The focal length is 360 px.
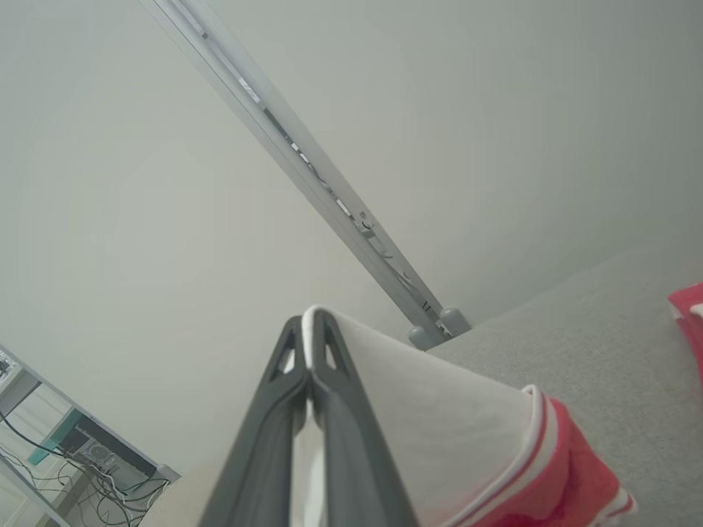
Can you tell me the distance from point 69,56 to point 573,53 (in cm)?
77.6

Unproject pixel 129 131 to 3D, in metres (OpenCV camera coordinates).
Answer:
(-0.396, -0.238, 0.602)

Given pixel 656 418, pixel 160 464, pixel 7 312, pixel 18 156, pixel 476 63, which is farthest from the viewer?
pixel 160 464

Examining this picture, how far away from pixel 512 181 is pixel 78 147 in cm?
76.9

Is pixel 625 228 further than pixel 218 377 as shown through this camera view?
No

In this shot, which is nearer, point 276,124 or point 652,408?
point 652,408

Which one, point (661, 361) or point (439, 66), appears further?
point (439, 66)

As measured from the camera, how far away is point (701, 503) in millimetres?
207

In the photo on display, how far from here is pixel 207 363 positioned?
0.843 meters

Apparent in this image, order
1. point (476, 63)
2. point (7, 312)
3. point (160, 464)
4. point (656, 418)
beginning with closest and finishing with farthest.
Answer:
point (656, 418) < point (476, 63) < point (7, 312) < point (160, 464)

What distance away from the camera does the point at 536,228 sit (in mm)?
639

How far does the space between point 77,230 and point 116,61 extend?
1.185ft

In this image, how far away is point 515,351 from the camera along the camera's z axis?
1.285 ft

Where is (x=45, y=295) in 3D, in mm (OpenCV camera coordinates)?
(-736, 78, 780)

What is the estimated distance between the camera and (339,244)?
0.680 m

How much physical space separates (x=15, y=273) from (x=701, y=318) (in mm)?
1135

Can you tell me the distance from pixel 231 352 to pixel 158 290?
21.7 cm

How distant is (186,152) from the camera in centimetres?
61.7

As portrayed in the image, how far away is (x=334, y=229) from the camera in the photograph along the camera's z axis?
66.9 cm

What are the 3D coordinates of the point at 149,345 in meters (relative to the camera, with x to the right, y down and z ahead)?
(-0.490, 0.202, 0.828)

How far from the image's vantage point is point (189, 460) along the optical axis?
1025mm

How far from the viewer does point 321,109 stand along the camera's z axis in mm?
580

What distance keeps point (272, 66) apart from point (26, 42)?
43.1 cm
